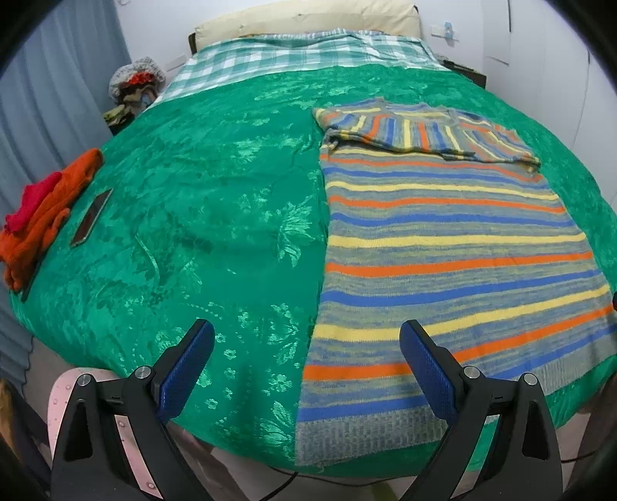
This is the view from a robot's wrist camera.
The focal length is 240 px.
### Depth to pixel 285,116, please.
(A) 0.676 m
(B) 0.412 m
(B) 0.412 m

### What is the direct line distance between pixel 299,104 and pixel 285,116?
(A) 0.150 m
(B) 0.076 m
(B) 0.076 m

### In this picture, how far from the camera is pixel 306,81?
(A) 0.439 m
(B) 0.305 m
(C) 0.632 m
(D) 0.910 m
(C) 0.632 m

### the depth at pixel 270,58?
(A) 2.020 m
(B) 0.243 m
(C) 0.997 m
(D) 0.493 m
(C) 0.997 m

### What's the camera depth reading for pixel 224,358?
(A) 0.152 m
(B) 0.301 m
(A) 0.152 m

